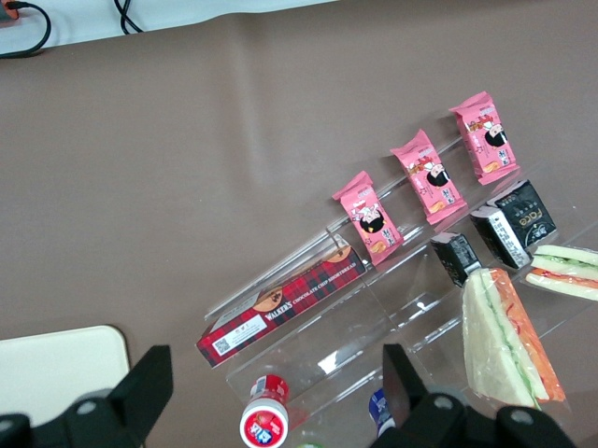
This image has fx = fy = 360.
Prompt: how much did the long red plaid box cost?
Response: i can't tell its price from the photo.

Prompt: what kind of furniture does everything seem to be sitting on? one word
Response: table

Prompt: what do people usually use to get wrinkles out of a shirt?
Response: an iron or a steamer

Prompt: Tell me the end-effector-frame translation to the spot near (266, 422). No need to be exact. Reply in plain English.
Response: Approximately 3 centimeters left, 20 centimeters down and 23 centimeters forward.

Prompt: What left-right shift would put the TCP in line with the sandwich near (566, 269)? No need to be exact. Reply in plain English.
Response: 29 centimeters right or so.

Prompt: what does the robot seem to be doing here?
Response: sorting or stocking snacks on a clear rack

